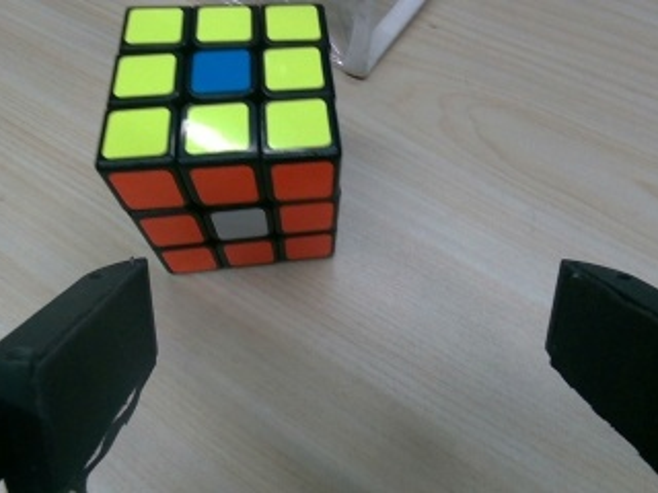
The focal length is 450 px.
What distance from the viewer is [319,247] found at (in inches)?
5.60

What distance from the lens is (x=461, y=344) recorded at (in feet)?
0.464

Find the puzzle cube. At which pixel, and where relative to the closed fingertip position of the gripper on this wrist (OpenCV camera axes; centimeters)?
(221, 144), offset (-2.9, -3.2, -1.1)

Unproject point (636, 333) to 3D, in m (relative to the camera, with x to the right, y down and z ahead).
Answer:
(0.049, 0.014, 0.073)

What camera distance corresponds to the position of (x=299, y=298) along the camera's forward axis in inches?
5.73

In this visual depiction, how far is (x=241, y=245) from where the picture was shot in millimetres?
134

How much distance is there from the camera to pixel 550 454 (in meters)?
0.128

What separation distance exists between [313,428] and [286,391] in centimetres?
1.3

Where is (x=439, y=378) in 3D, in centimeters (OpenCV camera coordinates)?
(3.3, 4.0, 13.6)

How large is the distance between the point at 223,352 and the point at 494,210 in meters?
0.108

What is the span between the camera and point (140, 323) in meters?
0.082

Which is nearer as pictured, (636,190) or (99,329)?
(99,329)

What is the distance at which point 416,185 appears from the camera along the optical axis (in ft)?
0.556

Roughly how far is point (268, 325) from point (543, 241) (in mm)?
101

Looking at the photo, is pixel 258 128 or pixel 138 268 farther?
pixel 258 128

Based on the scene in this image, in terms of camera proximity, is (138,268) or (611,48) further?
(611,48)

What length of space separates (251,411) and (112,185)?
73 mm

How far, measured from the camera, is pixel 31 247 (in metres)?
0.149
